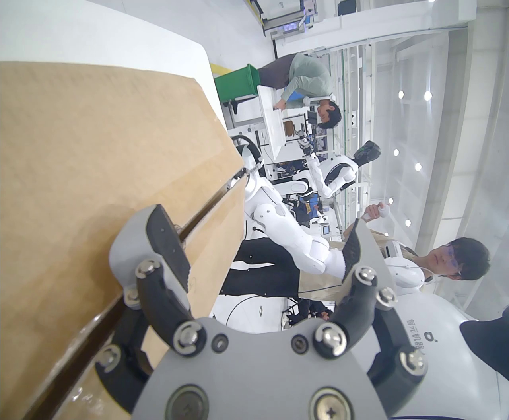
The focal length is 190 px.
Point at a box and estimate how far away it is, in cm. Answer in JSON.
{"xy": [96, 144], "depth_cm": 10.0}
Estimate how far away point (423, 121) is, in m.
4.245
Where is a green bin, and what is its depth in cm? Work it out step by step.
Position in the image: (237, 83)
Edge pixels: (235, 71), (241, 96)
Span in the image = sqrt((241 - 235)**2 + (96 - 71)**2) = 26 px
Real span ~ 21.8 cm
Distance = focal length * real span / span in the image = 190 * 21.8 / 26 = 159.3 cm
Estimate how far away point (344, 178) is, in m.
1.765
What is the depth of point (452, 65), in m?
3.191
